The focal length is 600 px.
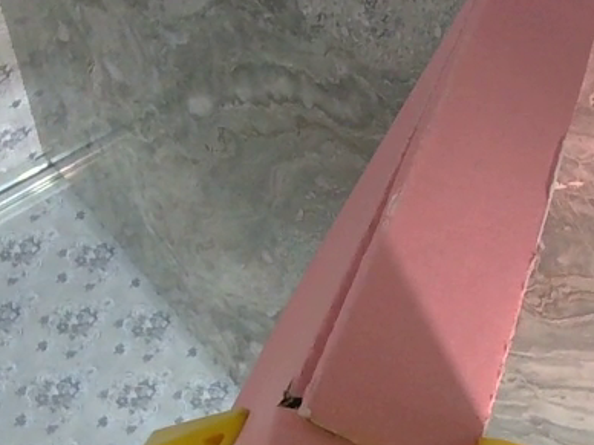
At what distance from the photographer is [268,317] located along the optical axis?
492 millimetres

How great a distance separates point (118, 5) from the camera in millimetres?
371

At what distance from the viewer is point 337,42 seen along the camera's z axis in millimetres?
236

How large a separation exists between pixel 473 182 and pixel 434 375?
35mm

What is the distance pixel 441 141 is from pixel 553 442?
23.2 cm

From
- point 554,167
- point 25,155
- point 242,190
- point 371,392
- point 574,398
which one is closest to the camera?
point 371,392

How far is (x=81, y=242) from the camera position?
79.8cm

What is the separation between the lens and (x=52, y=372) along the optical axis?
72.7cm

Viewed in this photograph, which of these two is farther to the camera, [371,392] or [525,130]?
[525,130]

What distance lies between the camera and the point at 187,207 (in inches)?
19.14

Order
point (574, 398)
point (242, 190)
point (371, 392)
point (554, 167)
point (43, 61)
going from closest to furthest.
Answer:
1. point (371, 392)
2. point (554, 167)
3. point (574, 398)
4. point (242, 190)
5. point (43, 61)

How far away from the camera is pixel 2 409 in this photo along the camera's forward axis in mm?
700

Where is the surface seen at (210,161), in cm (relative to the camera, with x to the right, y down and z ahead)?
(-5.5, -4.0, 40.0)

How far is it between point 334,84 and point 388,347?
0.181 metres

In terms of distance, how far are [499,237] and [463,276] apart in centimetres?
1.0

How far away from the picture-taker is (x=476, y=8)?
120 mm

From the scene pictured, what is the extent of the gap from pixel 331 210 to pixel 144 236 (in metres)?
0.385

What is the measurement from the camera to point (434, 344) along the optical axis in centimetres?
9.1

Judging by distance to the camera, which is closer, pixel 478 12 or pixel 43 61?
pixel 478 12

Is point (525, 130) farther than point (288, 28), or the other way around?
point (288, 28)

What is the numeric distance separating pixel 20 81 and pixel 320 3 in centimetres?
52.5

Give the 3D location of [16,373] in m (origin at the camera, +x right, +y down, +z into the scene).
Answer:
(-0.325, 0.177, 0.718)

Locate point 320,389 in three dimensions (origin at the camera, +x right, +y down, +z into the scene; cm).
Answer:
(0.4, 2.4, 8.5)
